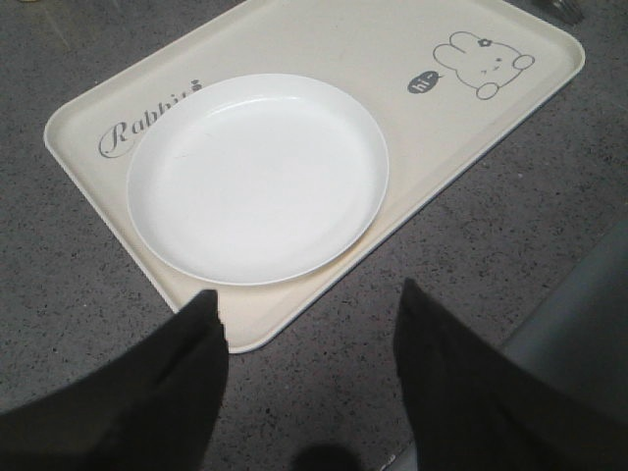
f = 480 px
Query: If the tray at (447, 74) slid sideways at a constant speed, which way, right or left, would get it out of the photo later?
Result: left
Query: Would the centre of the photo get closer to the tray at (447, 74) if the tray at (447, 74) were nudged slightly rightward?
Result: no
